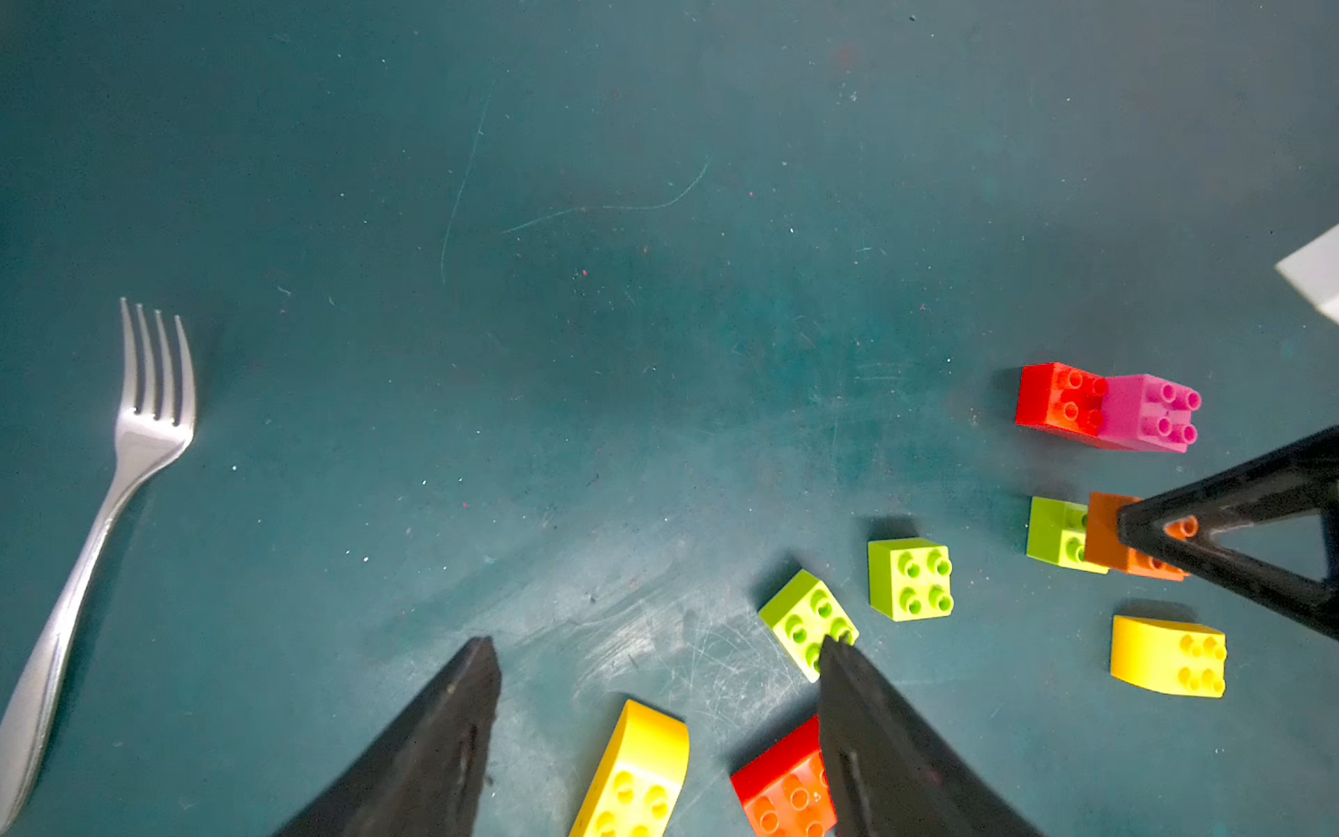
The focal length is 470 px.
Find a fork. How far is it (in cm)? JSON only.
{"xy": [155, 428], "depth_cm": 18.7}
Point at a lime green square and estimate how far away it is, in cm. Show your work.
Position in the image: (1057, 521)
Edge pixels: (1064, 567), (1075, 504)
Size in the image = sqrt((1075 - 1064)**2 + (567 - 504)**2) = 64 px
Physical size ~ 3.1 cm
Distance = focal length * physical size / size in the image = 470 * 3.1 / 64 = 22.8 cm
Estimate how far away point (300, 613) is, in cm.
19.7
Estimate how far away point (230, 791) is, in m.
0.189
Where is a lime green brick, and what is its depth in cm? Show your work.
Position in the image: (802, 614)
Edge pixels: (782, 645), (837, 603)
Size in the image = sqrt((837 - 782)**2 + (645 - 603)**2) = 69 px
Physical size ~ 3.1 cm
Distance = focal length * physical size / size in the image = 470 * 3.1 / 69 = 21.1 cm
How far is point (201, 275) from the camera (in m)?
0.196
